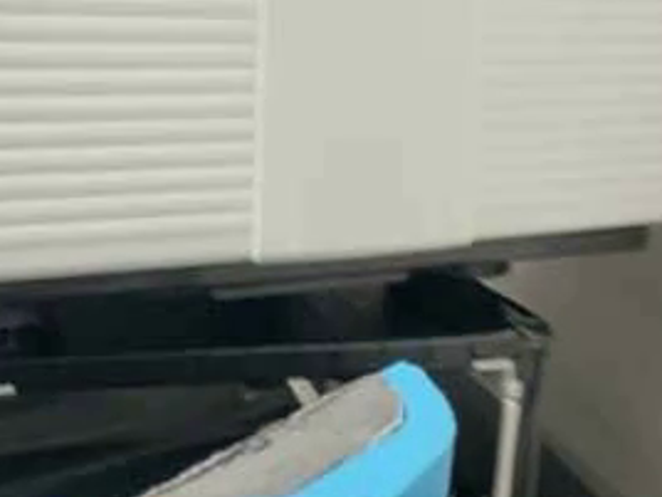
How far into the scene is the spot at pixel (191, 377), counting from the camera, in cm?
It's roughly 39.6 cm from the lens.
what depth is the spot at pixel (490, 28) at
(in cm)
36.6 cm or so.
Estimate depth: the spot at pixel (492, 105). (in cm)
Depth: 37.6 cm.
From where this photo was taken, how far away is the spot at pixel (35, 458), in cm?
Roughly 68.9 cm from the viewpoint.
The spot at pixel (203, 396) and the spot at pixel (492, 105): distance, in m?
Around 0.454 m, point to point.
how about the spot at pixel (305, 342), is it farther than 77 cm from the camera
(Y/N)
N
